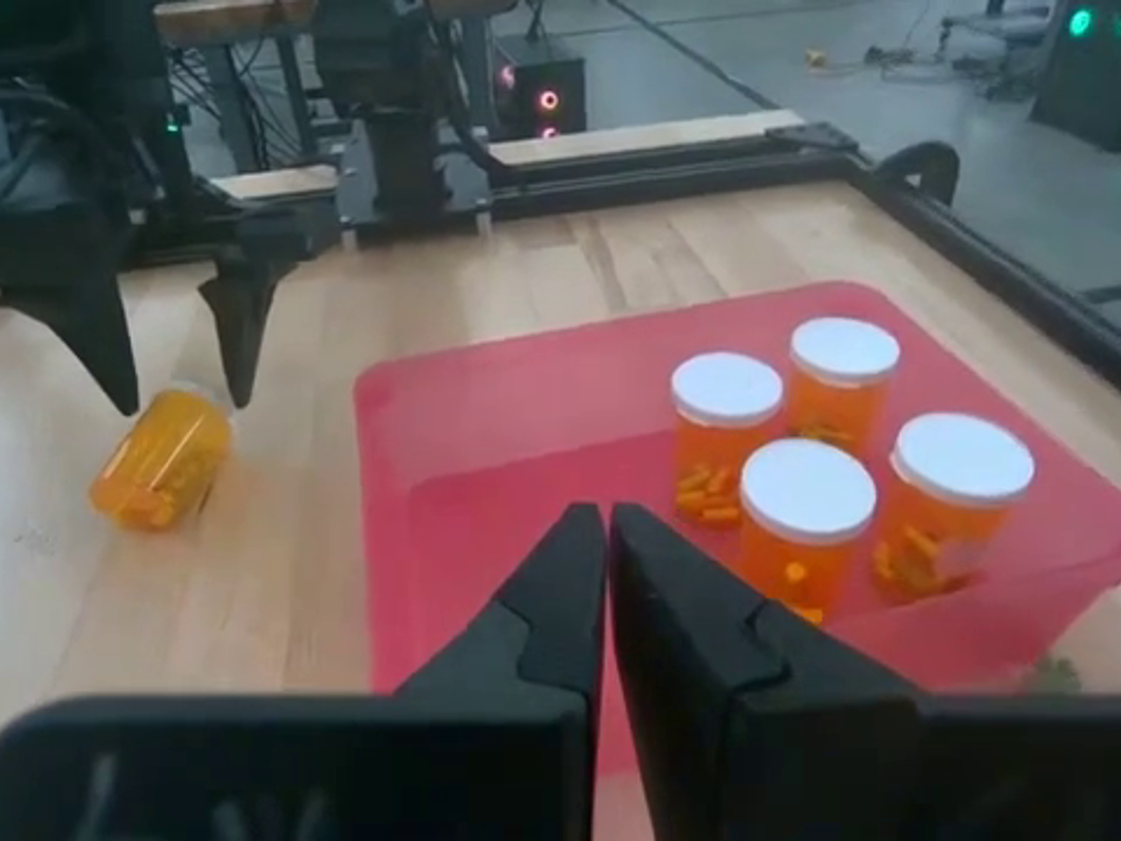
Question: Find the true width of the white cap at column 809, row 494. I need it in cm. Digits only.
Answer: 4.7

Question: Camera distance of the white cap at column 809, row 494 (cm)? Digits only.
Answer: 26.3

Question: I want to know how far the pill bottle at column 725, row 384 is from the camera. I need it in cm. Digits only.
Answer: 31.9

